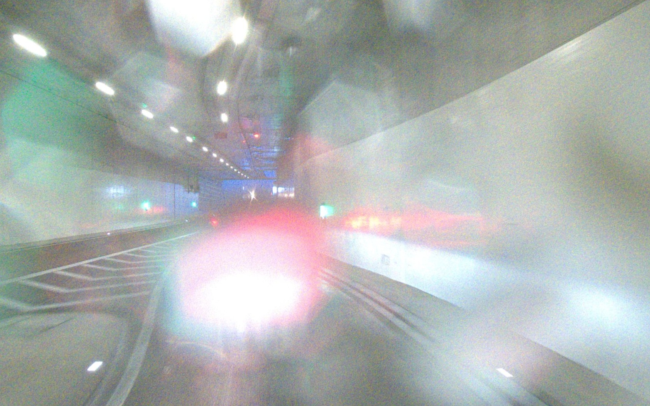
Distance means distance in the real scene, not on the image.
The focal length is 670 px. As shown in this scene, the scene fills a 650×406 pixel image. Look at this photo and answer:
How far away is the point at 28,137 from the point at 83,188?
6611 mm

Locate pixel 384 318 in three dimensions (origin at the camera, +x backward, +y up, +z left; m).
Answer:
(-9.44, -1.55, -0.84)

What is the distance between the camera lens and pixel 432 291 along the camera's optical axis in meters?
11.6

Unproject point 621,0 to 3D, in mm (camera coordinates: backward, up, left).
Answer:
(-5747, 1638, -2509)

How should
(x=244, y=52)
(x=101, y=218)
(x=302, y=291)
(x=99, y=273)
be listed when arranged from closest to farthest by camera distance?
(x=302, y=291) → (x=99, y=273) → (x=244, y=52) → (x=101, y=218)

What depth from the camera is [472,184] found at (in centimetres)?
962

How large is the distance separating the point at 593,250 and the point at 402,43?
7844mm

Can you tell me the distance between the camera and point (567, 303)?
22.4 feet

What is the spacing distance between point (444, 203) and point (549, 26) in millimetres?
4104

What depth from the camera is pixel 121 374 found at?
6288 millimetres

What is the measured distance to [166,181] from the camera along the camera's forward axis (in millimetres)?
52236

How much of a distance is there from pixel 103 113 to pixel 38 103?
334 cm

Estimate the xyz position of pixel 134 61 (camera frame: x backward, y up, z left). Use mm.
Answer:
(-17249, 3482, 4933)

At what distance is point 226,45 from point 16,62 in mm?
5894

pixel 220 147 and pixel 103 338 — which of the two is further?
pixel 220 147

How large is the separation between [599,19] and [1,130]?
21.5 meters

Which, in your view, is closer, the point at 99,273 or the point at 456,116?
the point at 456,116

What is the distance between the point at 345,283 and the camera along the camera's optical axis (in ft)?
45.4

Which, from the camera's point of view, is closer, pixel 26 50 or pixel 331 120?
pixel 26 50

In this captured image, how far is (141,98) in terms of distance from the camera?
2281cm

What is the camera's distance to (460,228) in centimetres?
1018

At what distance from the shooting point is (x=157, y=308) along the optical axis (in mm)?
10141

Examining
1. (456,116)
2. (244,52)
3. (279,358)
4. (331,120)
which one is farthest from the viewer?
(331,120)
